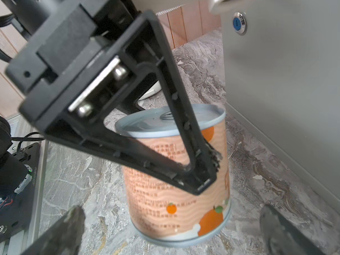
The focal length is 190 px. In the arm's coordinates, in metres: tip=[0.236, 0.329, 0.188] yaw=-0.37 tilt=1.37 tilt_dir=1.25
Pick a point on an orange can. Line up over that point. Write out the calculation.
Orange can: at (177, 205)
Going straight down, the gripper lands at: (174, 225)
Offset right in the picture ≈ 0.003 m
Offset up in the picture ≈ 0.006 m
Picture right, in the arm's axes = (cos(yaw), sin(yaw)) = (cos(-0.37), sin(-0.37)) = (0.932, -0.362)
Picture up, in the arm's axes = (-sin(yaw), cos(yaw)) = (0.362, 0.932)
Move = offset right * picture right + offset up * picture up = 0.003 * (0.932, -0.362) + 0.006 * (0.362, 0.932) = (0.005, 0.005) m
Goal = tip + move = (0.236, 0.329) + (0.005, 0.005) = (0.241, 0.334) m
Distance to move = sqrt(0.005^2 + 0.005^2) = 0.007 m
Lined up before moving (within 0.02 m)? 0.007 < 0.02, so yes
